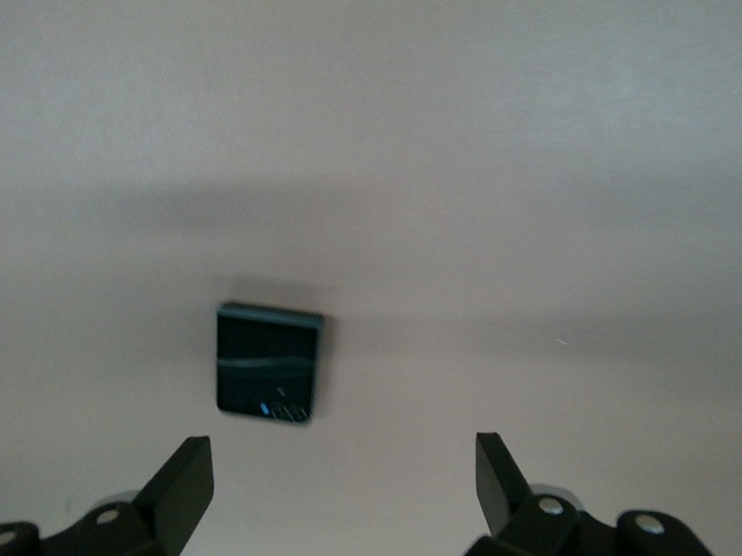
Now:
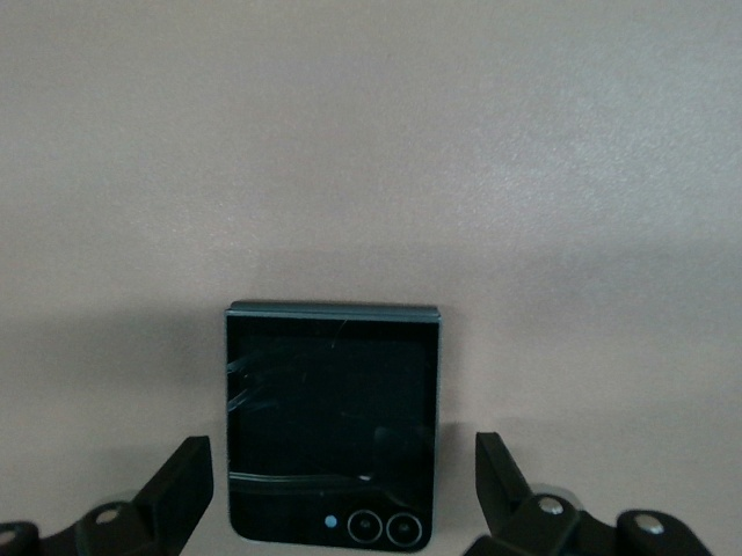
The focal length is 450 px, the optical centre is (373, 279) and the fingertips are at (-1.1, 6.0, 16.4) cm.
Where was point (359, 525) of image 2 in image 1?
[276, 408]
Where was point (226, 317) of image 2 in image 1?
[219, 316]
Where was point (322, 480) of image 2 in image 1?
[260, 387]
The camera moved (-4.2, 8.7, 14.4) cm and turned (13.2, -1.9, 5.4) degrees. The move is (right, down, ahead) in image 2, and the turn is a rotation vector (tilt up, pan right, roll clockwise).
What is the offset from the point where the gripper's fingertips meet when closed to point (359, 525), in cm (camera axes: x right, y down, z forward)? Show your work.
Same point in image 1: (276, 408)
Lens distortion: small
With the camera's turn undone = (276, 408) rotated by (-13.2, 1.9, -5.4) degrees = (301, 538)
Disparity in x = 301 − 359 = -58 px
Pixels from centre = 301 − 373 = -72 px
Depth = (focal length × move right − pixels from centre × move ahead) ÷ disparity = (450 × (-4.2) − (-72) × 14.4) ÷ (-58) = (-1890 − (-1036.8)) ÷ (-58) = -853.2 ÷ (-58) = 14.7 cm
Right of the camera = (x − centre x) × depth ÷ focal length = (359 − 373) × 14.7 ÷ 450 = -0.5 cm
Down from the camera = (y − centre y) × depth ÷ focal length = (525 − 279) × 14.7 ÷ 450 = 8.0 cm
Offset = (right, down, depth) − fingertips = (-0.5, 8.0, 14.7) − (-1.1, 6.0, 16.4) = (0.6, 2.0, -1.7) cm
Between the fingers? no
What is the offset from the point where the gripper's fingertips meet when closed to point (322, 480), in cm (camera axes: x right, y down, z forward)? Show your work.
Same point in image 1: (260, 387)
Lens distortion: small
With the camera's turn undone = (260, 387) rotated by (-13.2, 1.9, -5.4) degrees = (283, 515)
Disparity in x = 283 − 322 = -39 px
Pixels from centre = 283 − 373 = -90 px
Depth = (focal length × move right − pixels from centre × move ahead) ÷ disparity = (450 × (-4.2) − (-90) × 14.4) ÷ (-39) = (-1890 − (-1296)) ÷ (-39) = -594 ÷ (-39) = 15.2 cm
Right of the camera = (x − centre x) × depth ÷ focal length = (322 − 373) × 15.2 ÷ 450 = -1.7 cm
Down from the camera = (y − centre y) × depth ÷ focal length = (480 − 279) × 15.2 ÷ 450 = 6.8 cm
Offset = (right, down, depth) − fingertips = (-1.7, 6.8, 15.2) − (-1.1, 6.0, 16.4) = (-0.6, 0.8, -1.2) cm
Between the fingers? yes
